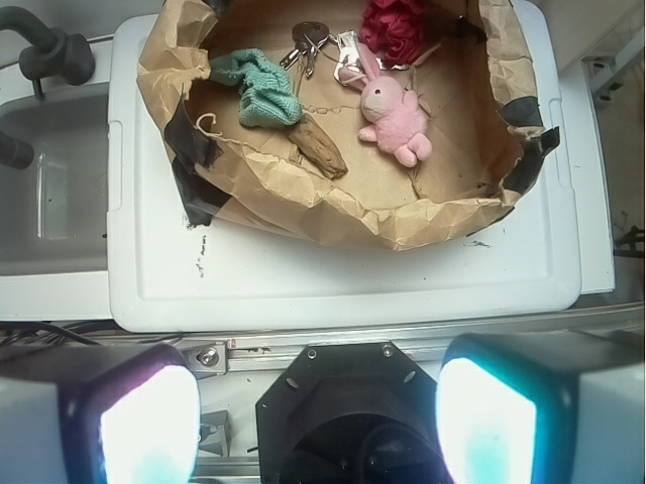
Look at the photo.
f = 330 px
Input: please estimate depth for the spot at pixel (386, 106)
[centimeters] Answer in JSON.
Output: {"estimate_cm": 26.3}
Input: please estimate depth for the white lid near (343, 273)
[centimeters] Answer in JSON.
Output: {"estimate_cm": 28.2}
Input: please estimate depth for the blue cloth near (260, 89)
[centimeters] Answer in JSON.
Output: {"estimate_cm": 25.4}
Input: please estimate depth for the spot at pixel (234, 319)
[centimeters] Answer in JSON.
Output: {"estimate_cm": 28.3}
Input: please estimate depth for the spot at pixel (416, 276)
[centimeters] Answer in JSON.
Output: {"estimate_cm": 27.9}
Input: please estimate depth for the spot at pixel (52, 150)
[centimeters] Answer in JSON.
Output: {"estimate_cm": 31.6}
